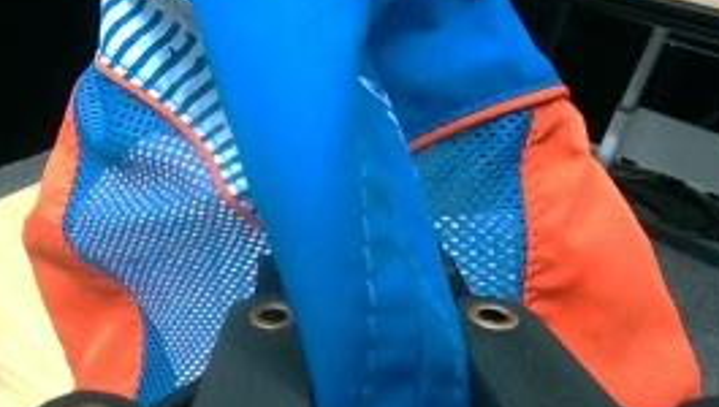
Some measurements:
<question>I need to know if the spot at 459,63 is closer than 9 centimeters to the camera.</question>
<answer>nope</answer>
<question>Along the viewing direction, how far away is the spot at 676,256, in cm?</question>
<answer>about 175.3 centimeters</answer>
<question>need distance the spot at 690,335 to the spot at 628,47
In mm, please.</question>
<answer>about 788 millimeters</answer>
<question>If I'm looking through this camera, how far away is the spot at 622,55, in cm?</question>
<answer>about 175.7 centimeters</answer>
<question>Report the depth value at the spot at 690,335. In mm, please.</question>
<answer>about 1494 millimeters</answer>
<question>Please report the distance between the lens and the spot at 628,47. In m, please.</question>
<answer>about 1.737 meters</answer>
